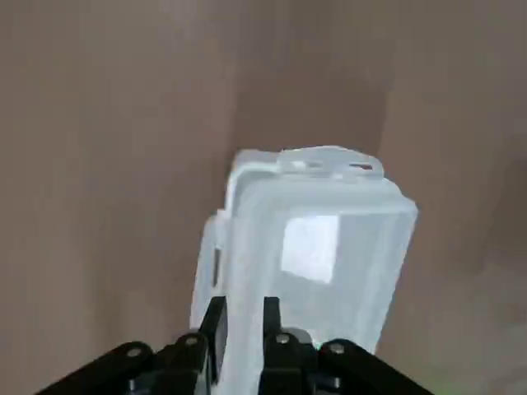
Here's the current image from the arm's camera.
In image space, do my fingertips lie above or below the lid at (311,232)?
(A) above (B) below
(B) below

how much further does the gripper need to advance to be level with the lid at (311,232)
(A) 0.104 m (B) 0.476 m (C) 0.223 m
(C) 0.223 m

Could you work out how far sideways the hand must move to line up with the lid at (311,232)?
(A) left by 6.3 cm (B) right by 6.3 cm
(B) right by 6.3 cm

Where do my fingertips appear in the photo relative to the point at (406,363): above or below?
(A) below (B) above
(B) above

